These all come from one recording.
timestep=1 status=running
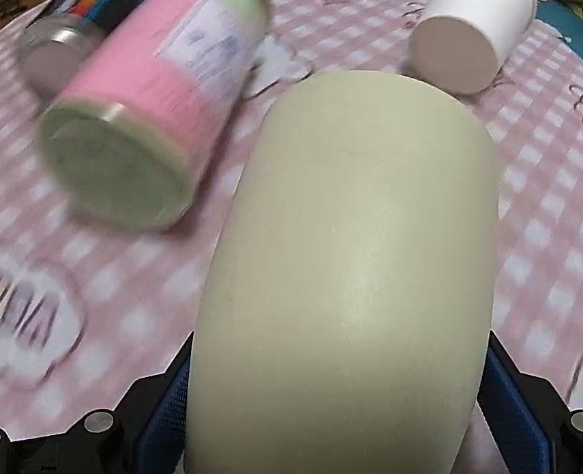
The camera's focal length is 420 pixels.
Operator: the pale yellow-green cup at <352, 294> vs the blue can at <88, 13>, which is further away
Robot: The blue can
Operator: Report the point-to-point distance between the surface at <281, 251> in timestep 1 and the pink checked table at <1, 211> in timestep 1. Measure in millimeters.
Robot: 176 mm
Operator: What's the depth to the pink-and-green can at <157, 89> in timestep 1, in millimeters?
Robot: 130 mm
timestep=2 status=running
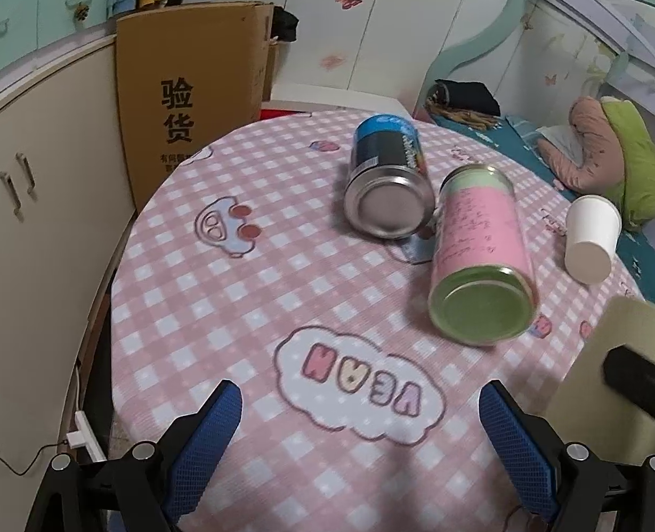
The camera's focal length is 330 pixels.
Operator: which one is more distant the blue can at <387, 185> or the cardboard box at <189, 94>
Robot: The cardboard box
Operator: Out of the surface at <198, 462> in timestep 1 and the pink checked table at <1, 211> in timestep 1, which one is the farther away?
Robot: The pink checked table at <1, 211> in timestep 1
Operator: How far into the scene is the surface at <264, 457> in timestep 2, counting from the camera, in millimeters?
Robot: 134 mm
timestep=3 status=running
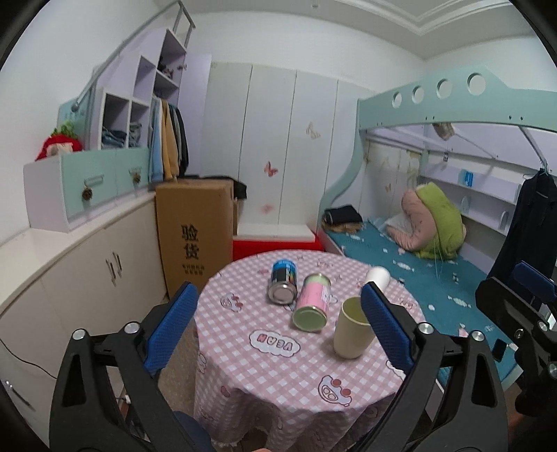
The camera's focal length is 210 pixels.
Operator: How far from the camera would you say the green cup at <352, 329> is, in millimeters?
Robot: 294 mm
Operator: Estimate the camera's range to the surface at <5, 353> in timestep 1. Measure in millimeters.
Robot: 139 mm
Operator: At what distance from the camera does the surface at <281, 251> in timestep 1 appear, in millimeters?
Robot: 87 mm
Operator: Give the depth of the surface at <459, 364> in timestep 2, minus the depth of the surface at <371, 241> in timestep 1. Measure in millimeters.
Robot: 100 mm
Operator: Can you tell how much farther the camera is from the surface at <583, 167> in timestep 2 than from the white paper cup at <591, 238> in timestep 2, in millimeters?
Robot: 873 mm
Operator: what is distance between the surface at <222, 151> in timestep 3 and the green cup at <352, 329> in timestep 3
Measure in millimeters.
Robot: 1755 mm
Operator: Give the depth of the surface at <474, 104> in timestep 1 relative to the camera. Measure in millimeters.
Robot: 220 mm
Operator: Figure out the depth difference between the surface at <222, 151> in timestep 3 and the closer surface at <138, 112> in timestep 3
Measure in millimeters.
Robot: 725 mm
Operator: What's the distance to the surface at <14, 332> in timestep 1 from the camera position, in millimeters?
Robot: 144 mm
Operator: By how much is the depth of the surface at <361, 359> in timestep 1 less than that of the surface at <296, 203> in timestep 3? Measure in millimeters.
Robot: 1901 mm
